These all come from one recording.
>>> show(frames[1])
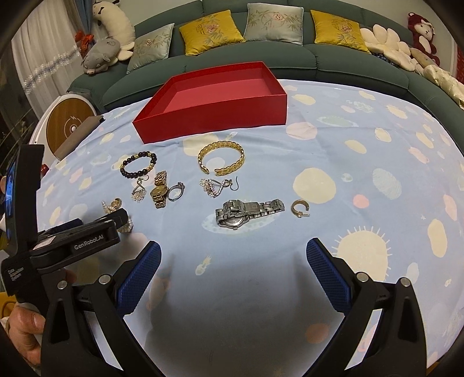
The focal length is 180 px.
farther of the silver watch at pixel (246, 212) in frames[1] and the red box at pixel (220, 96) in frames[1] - The red box.
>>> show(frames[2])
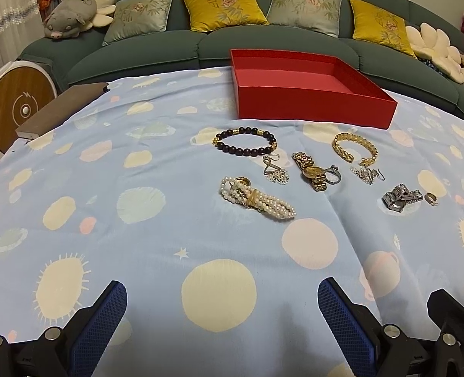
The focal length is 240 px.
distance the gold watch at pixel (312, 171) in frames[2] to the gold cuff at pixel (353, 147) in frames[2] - 4 in.
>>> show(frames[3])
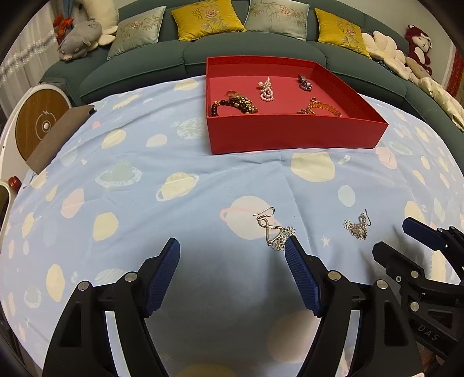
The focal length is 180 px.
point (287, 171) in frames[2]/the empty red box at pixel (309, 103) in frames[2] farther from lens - The empty red box at pixel (309, 103) in frames[2].
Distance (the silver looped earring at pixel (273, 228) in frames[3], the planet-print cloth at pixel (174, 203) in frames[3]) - 4 in.
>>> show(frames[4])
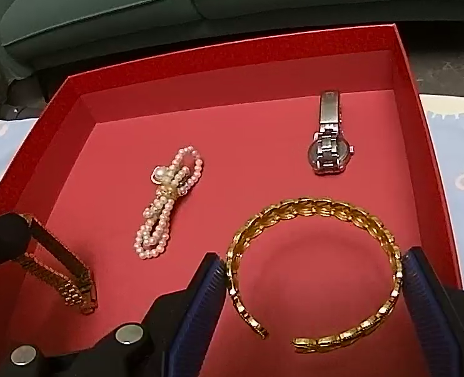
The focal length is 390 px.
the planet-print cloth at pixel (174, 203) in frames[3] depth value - 6 in.
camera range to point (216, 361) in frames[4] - 6 in.
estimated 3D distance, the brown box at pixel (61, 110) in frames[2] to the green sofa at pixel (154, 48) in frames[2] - 27 in.
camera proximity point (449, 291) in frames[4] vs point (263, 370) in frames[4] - Point (449, 291) in frames[4].
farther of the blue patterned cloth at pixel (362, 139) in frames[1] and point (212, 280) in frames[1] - The blue patterned cloth at pixel (362, 139) in frames[1].
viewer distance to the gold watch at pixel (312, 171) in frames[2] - 9 in.
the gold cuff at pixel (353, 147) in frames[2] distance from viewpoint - 11 in.
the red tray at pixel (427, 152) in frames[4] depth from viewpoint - 5 in.
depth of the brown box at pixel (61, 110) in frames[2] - 15 in.
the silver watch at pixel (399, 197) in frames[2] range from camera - 8 in.
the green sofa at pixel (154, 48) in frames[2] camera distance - 35 in.
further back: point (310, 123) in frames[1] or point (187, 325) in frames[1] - Point (310, 123) in frames[1].
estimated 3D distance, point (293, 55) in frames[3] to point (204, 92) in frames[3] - 27 in.
